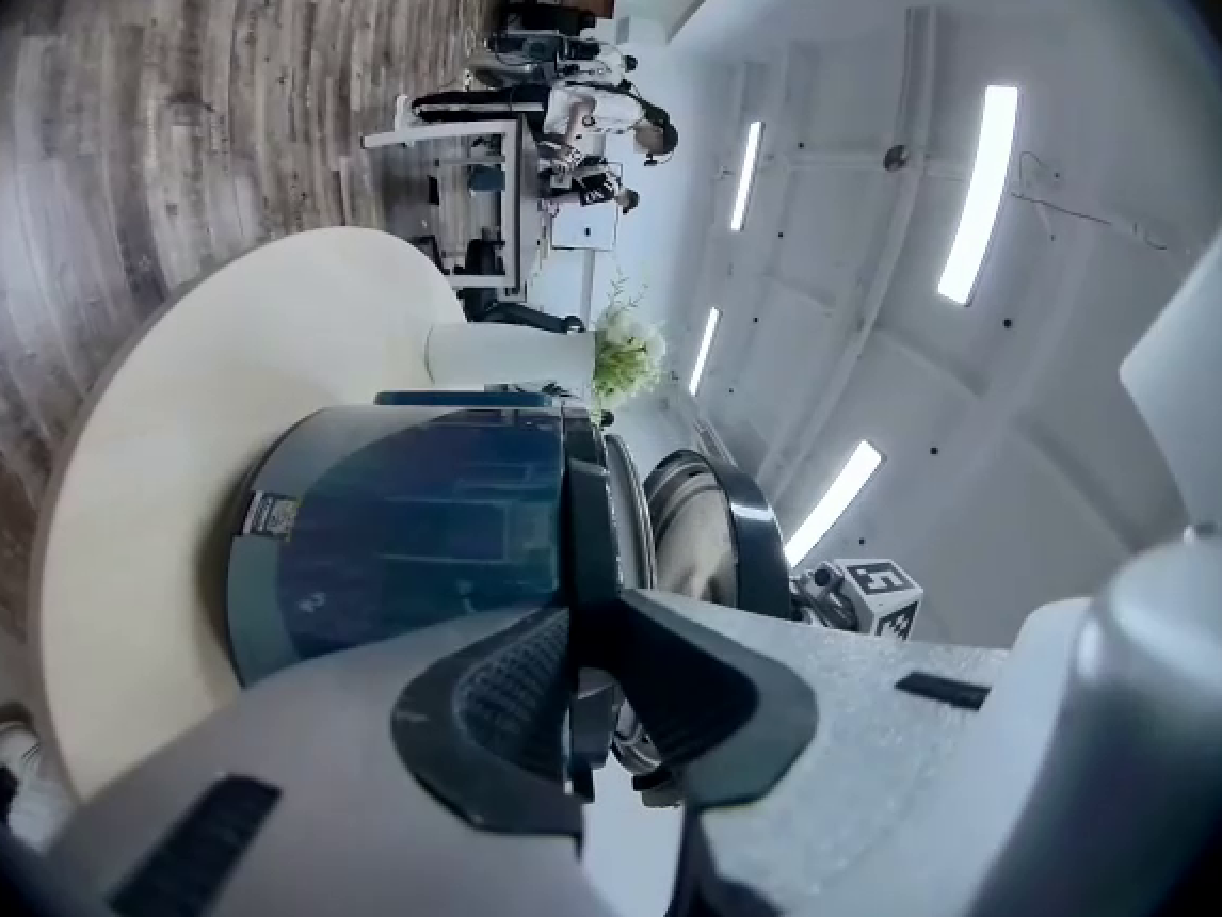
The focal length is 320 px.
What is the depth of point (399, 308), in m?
0.323
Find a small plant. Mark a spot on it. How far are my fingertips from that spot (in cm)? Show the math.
Where the fingertips would meet: at (610, 582), depth ≈ 11.0 cm
Small plant: at (632, 350), depth ≈ 43.8 cm
Ahead = object depth − fingertip depth = 43.8 − 11.0 = 32.8 cm
Right of the fingertips ≈ 5.4 cm
Down from the fingertips ≈ -17.1 cm
Total distance = √(ahead² + right² + down²) = √(32.8² + 5.4² + (-17.1)²) = 37.4 cm
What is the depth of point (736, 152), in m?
3.376
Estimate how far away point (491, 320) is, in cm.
206.5
